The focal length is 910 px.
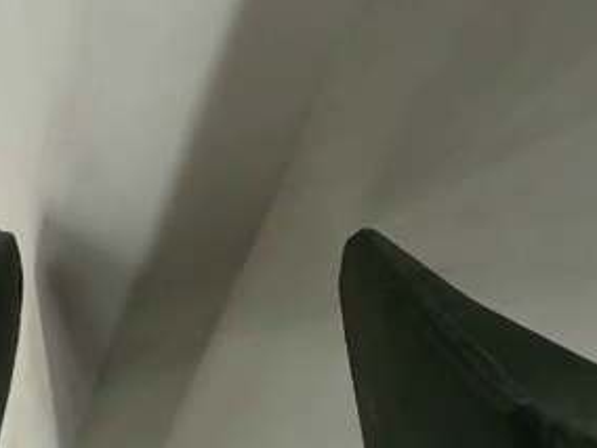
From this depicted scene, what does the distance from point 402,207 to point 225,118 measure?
63 mm

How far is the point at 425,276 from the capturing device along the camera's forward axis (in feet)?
0.398

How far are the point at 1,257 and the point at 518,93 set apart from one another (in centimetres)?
8.4

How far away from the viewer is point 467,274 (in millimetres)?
176

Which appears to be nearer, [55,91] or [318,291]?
[55,91]

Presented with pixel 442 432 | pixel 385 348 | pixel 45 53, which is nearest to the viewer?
pixel 442 432

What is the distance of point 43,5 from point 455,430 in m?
0.093

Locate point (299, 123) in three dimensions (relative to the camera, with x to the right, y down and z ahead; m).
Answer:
(0.000, -0.012, 0.104)

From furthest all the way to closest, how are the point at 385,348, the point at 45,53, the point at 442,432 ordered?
the point at 45,53 → the point at 385,348 → the point at 442,432

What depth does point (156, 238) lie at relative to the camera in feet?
0.356

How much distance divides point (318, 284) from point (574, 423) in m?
0.087

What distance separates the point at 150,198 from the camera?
10.7 cm

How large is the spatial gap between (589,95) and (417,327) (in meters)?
0.069

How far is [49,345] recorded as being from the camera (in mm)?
144

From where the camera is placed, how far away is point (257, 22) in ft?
0.298

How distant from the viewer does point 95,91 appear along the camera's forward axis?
0.400ft

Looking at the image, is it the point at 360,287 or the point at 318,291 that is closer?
the point at 360,287

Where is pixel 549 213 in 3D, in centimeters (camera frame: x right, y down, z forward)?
(4.5, -0.2, 17.3)

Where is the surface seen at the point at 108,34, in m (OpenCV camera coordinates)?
(-0.025, -0.025, 0.117)

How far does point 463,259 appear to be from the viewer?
172 millimetres

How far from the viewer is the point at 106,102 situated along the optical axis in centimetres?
11.9

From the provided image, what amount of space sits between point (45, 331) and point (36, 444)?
20mm

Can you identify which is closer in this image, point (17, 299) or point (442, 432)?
point (442, 432)
